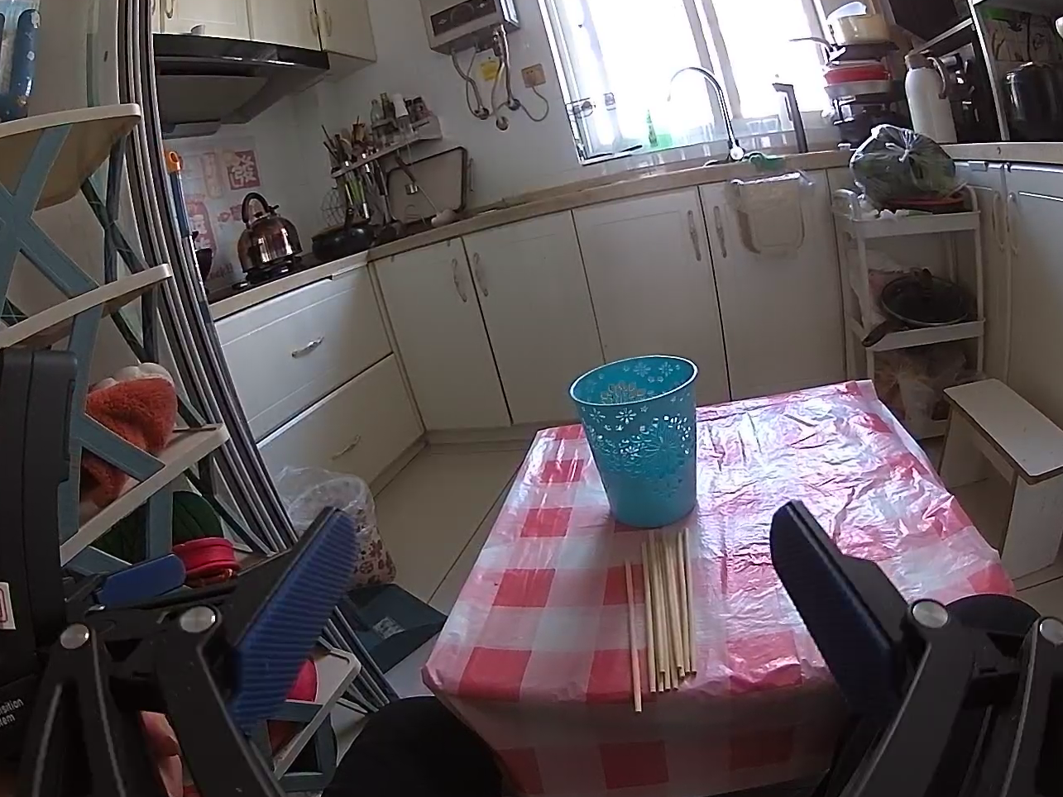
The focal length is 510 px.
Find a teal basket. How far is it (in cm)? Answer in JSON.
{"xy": [653, 455], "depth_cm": 49.3}
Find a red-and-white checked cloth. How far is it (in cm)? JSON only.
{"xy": [533, 664], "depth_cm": 37.7}
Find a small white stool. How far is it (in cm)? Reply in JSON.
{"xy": [993, 426], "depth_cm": 71.4}
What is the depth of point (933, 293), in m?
1.06
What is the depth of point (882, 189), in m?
0.96
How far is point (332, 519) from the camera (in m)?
0.10
